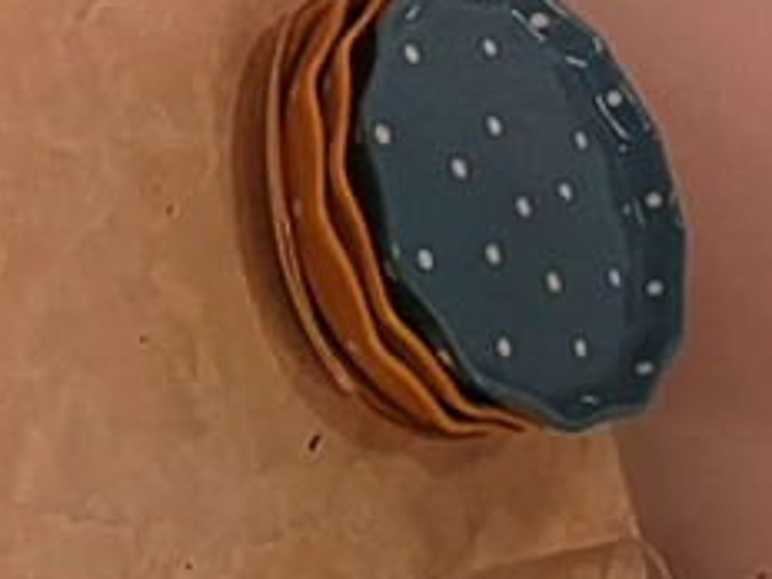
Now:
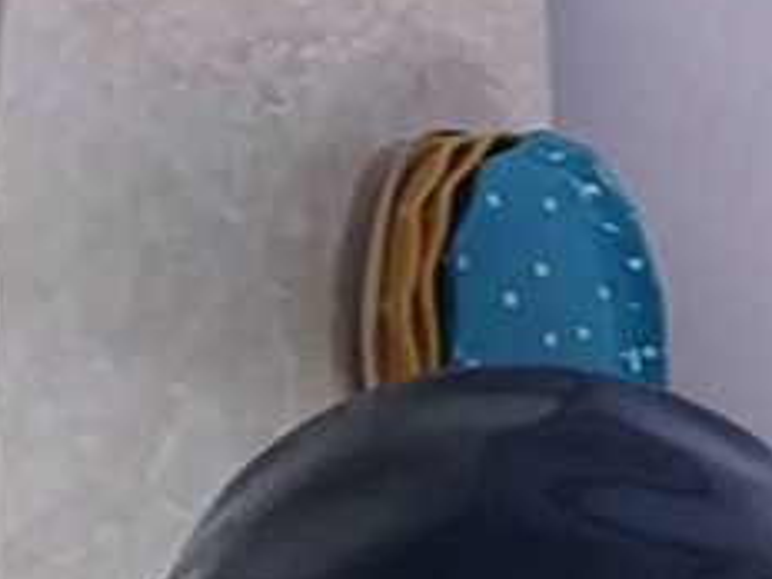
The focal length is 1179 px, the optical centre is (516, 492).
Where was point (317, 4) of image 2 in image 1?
out of view
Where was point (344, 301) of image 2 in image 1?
[253, 216]
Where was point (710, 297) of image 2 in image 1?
[720, 128]
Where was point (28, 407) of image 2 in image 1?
out of view
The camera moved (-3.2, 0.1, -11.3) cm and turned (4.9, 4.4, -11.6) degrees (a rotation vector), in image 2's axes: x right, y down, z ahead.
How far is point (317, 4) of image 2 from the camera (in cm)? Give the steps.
In image 1: out of view, so can't triangulate
Depth by eye ≈ 50.2 cm
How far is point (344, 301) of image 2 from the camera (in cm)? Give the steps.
In image 1: (253, 216)
Lens distortion: too large to triangulate
Depth by eye ≈ 53.6 cm
